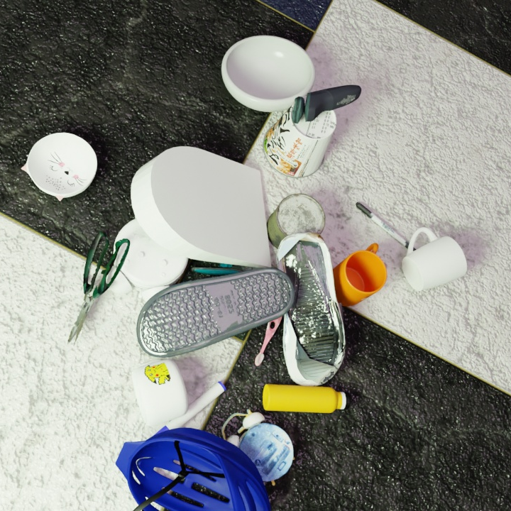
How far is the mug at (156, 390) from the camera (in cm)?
103.3
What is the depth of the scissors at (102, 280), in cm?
107.5
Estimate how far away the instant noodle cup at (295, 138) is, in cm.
119.4
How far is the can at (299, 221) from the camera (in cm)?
116.5
